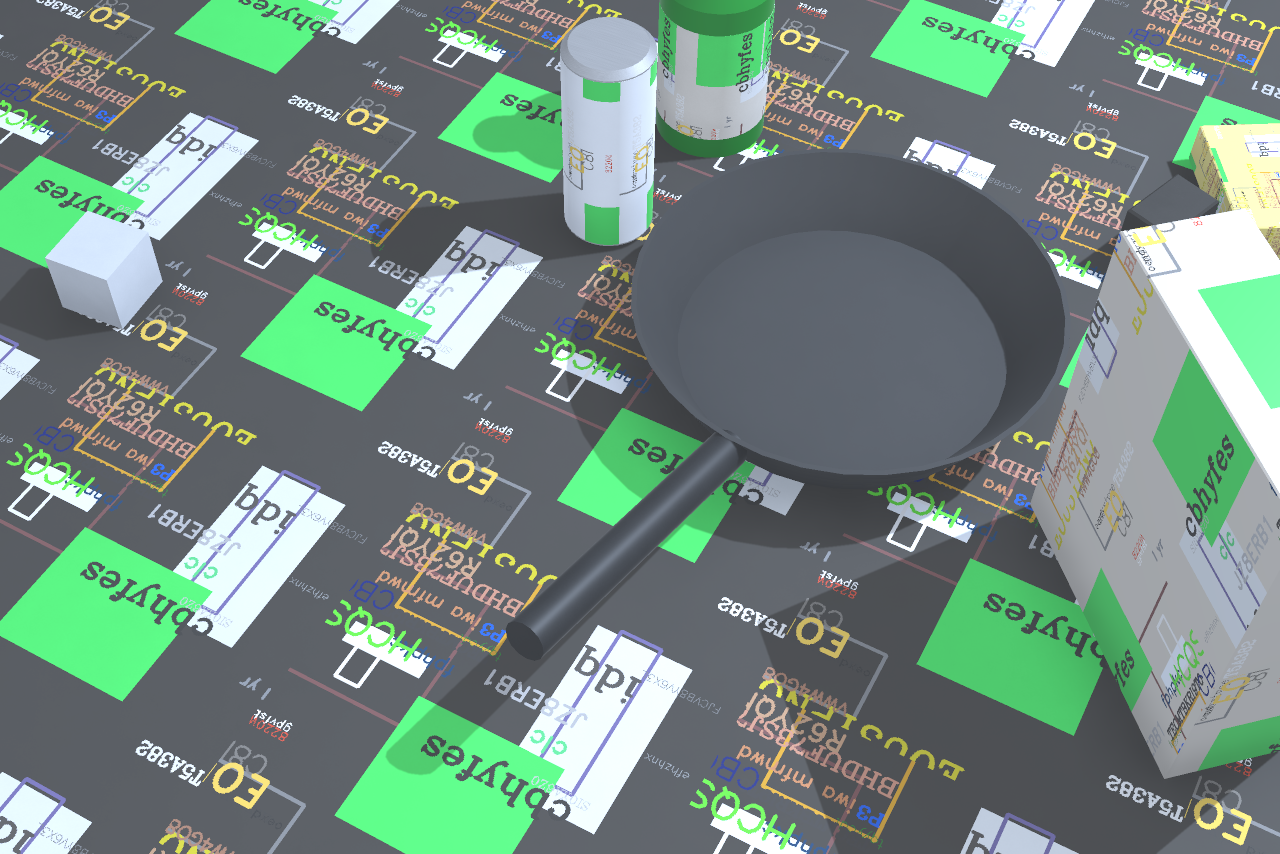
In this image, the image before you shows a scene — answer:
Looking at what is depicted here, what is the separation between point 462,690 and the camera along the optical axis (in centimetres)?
84.8

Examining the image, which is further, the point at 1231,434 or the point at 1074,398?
the point at 1074,398

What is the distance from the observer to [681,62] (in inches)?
40.63

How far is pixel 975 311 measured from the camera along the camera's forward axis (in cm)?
100.1

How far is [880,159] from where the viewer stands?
1021 millimetres

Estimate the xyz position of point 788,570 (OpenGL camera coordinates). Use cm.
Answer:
(7.6, -7.4, -89.4)

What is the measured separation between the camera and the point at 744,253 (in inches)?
40.43

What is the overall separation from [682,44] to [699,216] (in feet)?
0.34

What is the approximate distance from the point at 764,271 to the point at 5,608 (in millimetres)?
456

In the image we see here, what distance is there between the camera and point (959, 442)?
942 mm

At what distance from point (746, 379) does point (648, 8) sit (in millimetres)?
332

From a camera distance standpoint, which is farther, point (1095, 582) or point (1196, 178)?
point (1196, 178)

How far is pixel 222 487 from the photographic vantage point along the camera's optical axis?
0.92m

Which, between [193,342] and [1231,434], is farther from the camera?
[193,342]

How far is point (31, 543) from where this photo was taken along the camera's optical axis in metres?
0.90

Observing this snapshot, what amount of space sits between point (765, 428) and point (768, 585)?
0.325 ft

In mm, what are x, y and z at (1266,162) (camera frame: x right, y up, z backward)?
(378, 160, -1047)
